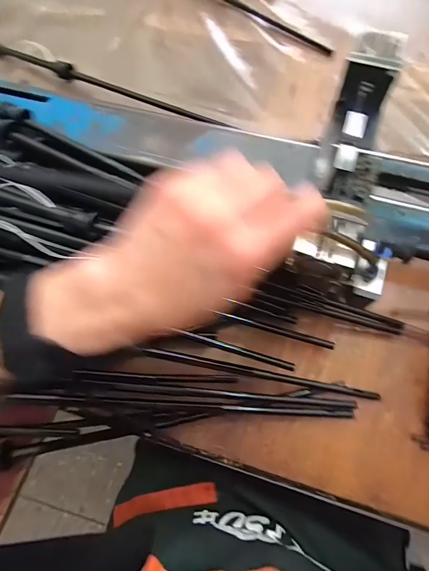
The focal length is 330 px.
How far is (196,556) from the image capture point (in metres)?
0.263

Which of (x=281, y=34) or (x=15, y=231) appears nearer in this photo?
(x=15, y=231)

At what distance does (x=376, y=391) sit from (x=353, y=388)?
0.091 feet

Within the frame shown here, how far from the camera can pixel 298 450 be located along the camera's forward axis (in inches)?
14.50

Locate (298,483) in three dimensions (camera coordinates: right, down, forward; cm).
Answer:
(9.5, 21.9, 36.3)

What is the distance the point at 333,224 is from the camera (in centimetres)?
27.1

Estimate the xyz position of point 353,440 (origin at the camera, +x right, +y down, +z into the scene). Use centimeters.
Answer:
(15.7, 17.3, 36.0)

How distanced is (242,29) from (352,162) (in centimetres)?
41.3

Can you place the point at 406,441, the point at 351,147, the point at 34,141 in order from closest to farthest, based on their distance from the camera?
the point at 351,147 → the point at 406,441 → the point at 34,141

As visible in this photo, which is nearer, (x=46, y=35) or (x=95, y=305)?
(x=95, y=305)

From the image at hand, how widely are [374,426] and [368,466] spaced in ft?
0.139

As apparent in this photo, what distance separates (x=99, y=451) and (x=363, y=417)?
3.045 ft

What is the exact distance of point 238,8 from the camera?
556 mm

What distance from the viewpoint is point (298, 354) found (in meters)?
0.401

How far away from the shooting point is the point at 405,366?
14.74 inches

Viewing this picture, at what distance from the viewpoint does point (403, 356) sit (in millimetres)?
377

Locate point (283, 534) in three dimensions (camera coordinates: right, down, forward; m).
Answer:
(0.078, 0.276, 0.366)

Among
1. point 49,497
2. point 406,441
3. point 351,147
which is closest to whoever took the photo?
point 351,147

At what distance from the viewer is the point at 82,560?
0.240 meters

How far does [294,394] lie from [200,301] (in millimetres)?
256

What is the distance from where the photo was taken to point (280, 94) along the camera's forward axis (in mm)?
496

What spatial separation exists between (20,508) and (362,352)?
102.0 centimetres
